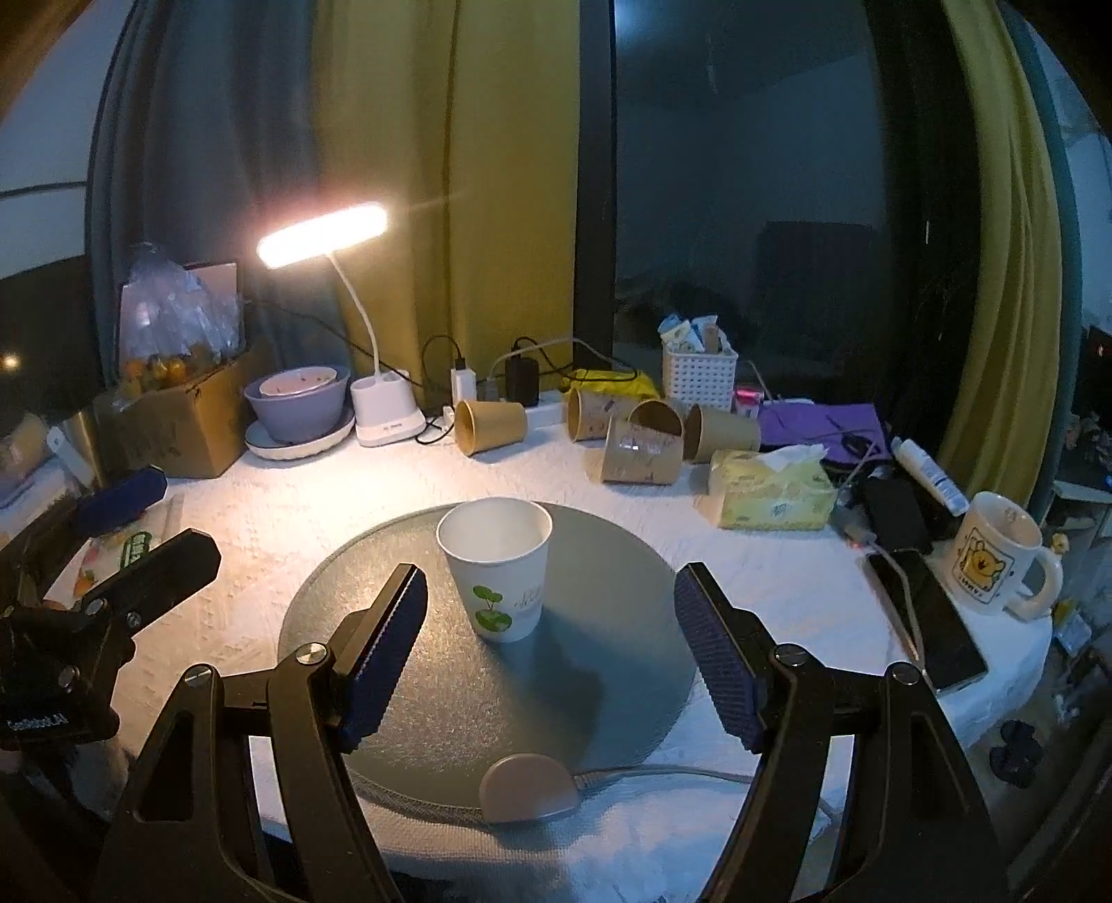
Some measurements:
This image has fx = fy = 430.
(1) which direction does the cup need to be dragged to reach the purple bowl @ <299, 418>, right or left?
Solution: Left
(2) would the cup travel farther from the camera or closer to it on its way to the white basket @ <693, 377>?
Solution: Farther
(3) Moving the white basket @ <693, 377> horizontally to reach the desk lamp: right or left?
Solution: Left
